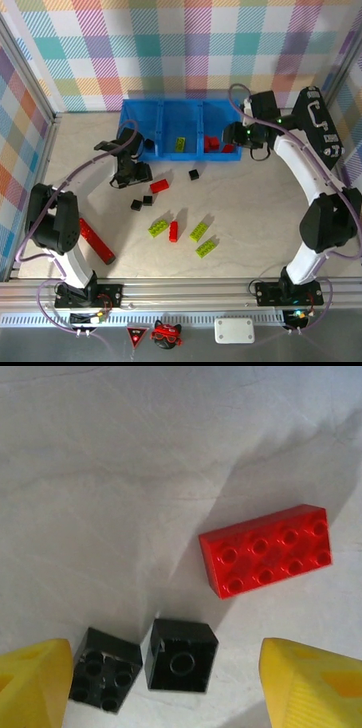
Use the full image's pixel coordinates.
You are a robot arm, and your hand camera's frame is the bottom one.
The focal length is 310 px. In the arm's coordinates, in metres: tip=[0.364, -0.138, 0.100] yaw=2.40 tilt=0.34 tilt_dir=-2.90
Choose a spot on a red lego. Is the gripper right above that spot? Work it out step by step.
Red lego: pixel (267, 549)
Where the gripper would land: (136, 577)
Offset right in the picture ≈ 0.061 m
Offset up in the picture ≈ 0.018 m
Picture right, in the arm's axes = (cos(yaw), sin(yaw)) = (cos(2.40), sin(2.40)) = (-0.737, 0.675)
Picture up, in the arm's axes = (-sin(yaw), cos(yaw)) = (-0.675, -0.737)
Move = offset right × picture right + offset up × picture up = 0.061 × (-0.737, 0.675) + 0.018 × (-0.675, -0.737) = (-0.057, 0.028) m
New position = tip + move = (0.364, -0.138) + (-0.057, 0.028) = (0.307, -0.110) m
Length of the move = √((-0.057)² + 0.028²) = 0.064 m
Lined up (within 0.02 m)? 0.064 ≥ 0.02, so no
